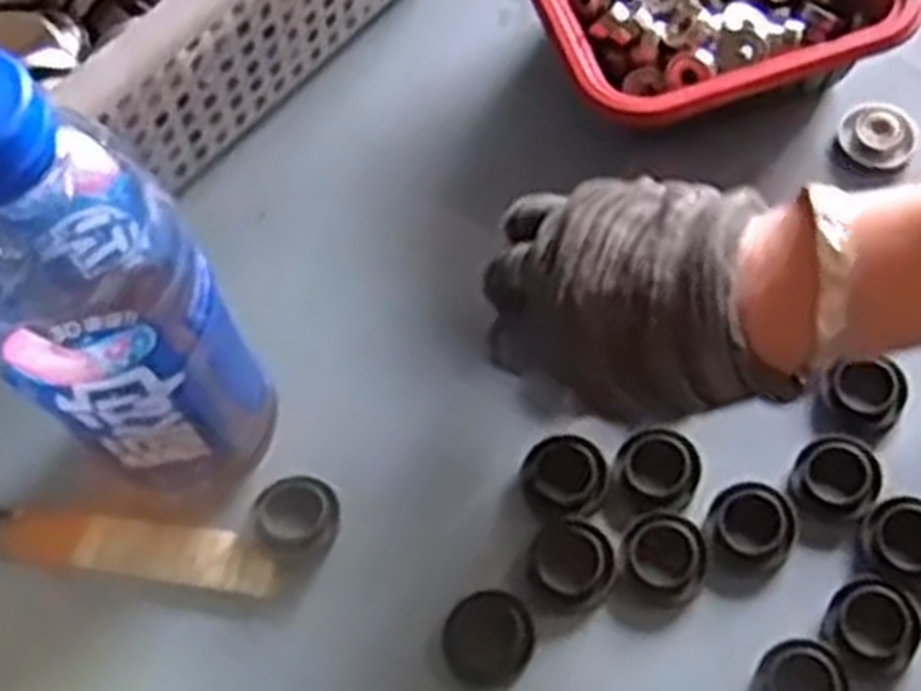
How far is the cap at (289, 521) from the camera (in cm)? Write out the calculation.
Endpoints: (249, 516), (340, 516)
True span ≈ 3.4 cm
Span in the image = 340 - 249 = 91 px
Focal length ≈ 1290 px
Depth = focal length × true span / span in the image = 1290 × 3.4 / 91 = 48.2 cm
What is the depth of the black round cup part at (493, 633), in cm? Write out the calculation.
Endpoints: (488, 589), (488, 689)
True span ≈ 3.6 cm
Span in the image = 689 - 589 = 100 px
Depth = focal length × true span / span in the image = 1290 × 3.6 / 100 = 46.4 cm
